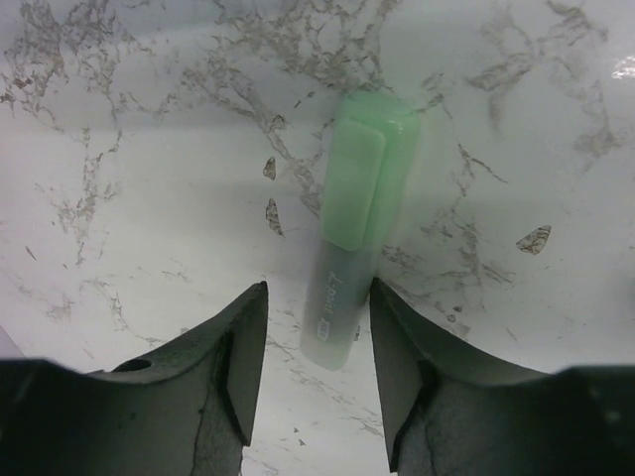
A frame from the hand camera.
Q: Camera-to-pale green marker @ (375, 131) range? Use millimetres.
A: Around 106 mm.
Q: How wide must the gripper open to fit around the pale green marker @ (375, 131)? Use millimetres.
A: roughly 23 mm
